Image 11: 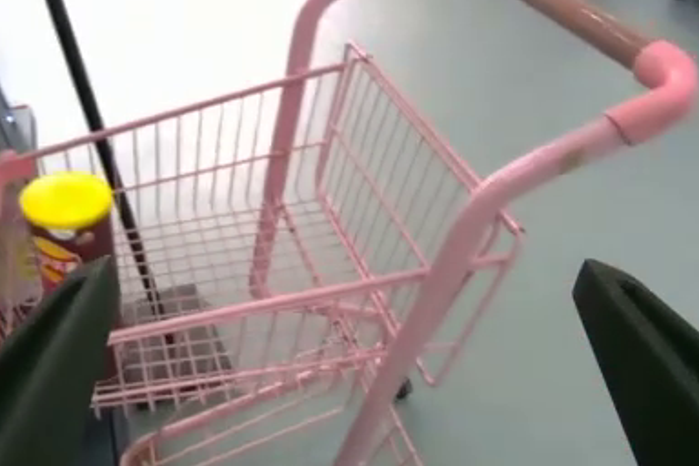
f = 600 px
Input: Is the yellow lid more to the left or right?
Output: left
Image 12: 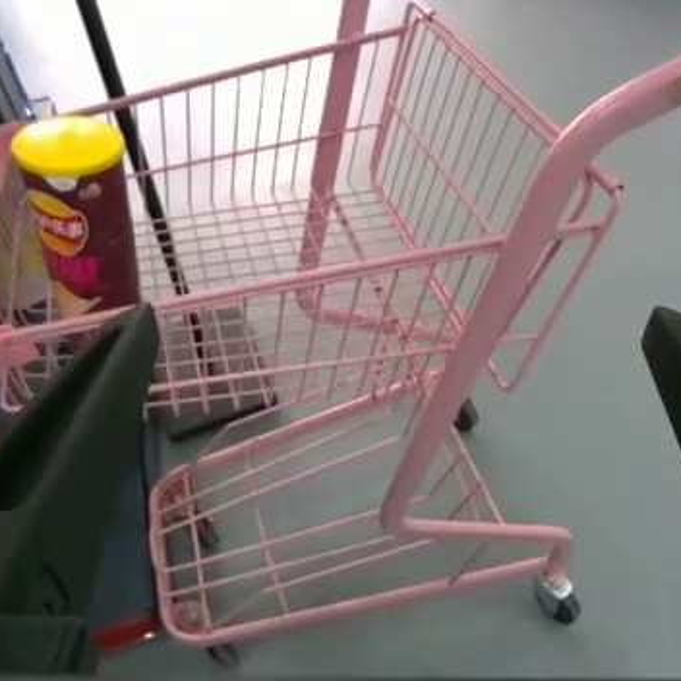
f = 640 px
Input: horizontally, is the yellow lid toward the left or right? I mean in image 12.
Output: left
